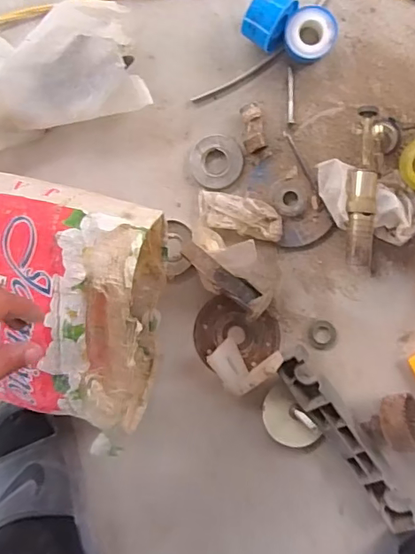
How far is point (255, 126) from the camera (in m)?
0.507
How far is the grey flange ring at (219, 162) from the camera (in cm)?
53.2
